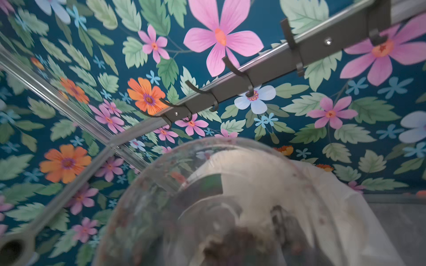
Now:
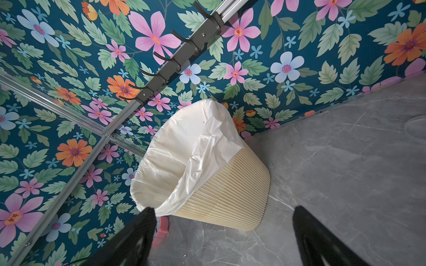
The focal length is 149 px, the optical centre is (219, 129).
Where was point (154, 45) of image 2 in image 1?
[214, 46]
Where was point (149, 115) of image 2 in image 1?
[172, 136]
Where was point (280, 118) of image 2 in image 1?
[369, 186]
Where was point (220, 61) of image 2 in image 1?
[316, 90]
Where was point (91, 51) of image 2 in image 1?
[115, 38]
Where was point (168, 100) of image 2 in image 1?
[205, 125]
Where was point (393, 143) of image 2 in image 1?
out of view
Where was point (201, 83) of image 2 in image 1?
[265, 114]
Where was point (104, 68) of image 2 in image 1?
[128, 65]
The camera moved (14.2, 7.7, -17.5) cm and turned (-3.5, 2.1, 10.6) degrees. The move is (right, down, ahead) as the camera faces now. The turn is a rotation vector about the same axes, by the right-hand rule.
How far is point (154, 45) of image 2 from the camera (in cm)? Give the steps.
In image 1: (214, 46)
Lens distortion: small, but non-square pixels can throw off triangulation
Estimated depth: about 42.6 cm
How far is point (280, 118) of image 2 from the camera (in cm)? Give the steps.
In image 1: (369, 186)
Lens distortion: small
With the camera's turn undone = (369, 186) rotated by (3.5, -2.1, -10.6) degrees = (363, 148)
Parallax in x = 363 - 280 = 83 px
Pixels from centre = 363 - 219 = 144 px
Depth = (focal length * move right - pixels from centre * move ahead) / parallax = (149 * 14.2 - 144 * (-17.5)) / 83 = (2115.8 - (-2520)) / 83 = 4635.8 / 83 = 55.9 cm
